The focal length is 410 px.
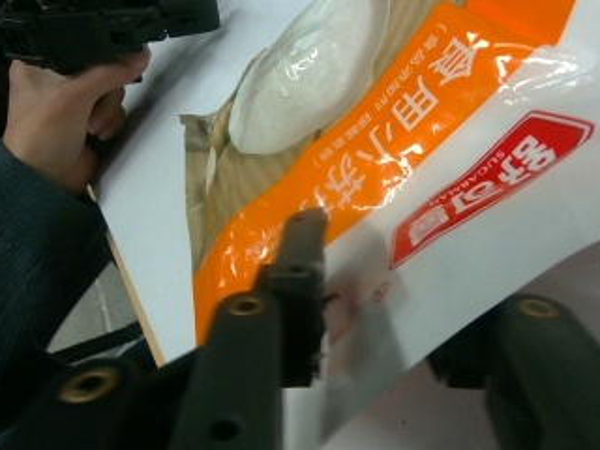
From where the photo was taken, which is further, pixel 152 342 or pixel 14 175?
pixel 14 175

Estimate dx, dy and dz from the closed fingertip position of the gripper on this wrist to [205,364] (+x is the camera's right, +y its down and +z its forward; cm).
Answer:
(-3.1, 1.3, -4.9)

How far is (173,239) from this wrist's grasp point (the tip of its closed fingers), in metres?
0.138

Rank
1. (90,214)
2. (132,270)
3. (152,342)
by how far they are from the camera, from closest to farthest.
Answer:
(152,342)
(132,270)
(90,214)

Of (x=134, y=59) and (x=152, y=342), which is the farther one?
(x=134, y=59)

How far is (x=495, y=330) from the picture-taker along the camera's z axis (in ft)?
0.228

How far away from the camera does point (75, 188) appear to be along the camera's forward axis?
1.045 feet

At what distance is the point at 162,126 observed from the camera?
0.980 ft

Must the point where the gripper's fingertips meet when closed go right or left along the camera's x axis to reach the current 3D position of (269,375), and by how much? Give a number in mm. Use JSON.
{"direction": "left", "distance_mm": 21}

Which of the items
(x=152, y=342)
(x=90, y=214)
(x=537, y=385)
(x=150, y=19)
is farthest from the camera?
(x=90, y=214)

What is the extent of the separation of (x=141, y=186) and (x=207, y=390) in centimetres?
24.0

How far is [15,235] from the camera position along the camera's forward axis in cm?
28.9

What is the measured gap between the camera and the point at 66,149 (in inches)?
11.64

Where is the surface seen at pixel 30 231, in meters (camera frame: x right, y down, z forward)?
(-0.184, 0.005, 0.290)

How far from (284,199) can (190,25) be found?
20.3 cm

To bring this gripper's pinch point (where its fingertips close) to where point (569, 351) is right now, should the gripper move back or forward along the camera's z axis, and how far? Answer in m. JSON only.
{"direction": "back", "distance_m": 0.051}

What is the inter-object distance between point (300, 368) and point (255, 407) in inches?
1.21

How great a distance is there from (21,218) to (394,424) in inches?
11.06

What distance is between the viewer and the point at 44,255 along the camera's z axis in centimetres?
29.6

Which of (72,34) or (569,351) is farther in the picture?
(72,34)

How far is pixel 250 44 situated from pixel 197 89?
0.050 metres

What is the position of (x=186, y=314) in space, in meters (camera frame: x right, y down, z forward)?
(-0.051, 0.040, 0.187)

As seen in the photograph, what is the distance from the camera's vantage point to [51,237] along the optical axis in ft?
0.968

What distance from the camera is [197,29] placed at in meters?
0.295

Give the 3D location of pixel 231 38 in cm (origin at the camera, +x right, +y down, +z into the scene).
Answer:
(-4.8, -13.1, 29.0)

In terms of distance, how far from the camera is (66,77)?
0.281 metres

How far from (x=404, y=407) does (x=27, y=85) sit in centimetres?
30.9
